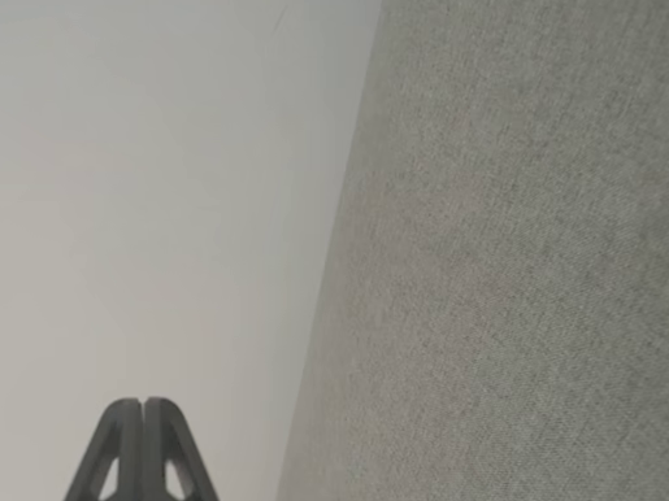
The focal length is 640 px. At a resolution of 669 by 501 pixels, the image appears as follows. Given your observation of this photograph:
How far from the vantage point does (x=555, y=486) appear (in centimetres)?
20.2

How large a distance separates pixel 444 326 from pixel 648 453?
0.316ft

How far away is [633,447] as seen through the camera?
0.179 m

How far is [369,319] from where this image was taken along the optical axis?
0.334 meters

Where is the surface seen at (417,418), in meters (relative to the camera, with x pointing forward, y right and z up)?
(0.280, 0.033, -0.069)

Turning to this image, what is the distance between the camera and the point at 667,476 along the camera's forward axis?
17.0 centimetres

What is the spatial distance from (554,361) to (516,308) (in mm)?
23

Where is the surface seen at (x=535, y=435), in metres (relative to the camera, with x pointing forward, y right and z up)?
(0.212, 0.058, -0.055)

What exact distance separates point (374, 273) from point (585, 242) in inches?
5.65

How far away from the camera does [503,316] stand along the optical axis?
22.9cm

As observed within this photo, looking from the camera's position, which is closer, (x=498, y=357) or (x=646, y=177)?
(x=646, y=177)

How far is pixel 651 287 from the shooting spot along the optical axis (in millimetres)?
178

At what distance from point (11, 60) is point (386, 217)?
1.058ft

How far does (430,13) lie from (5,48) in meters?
0.324

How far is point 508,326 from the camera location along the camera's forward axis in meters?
0.226

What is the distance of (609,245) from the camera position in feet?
0.626

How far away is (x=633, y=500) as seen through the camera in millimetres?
178

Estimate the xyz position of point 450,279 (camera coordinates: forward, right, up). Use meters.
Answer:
(0.262, 0.041, -0.012)

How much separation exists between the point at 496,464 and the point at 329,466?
0.561ft
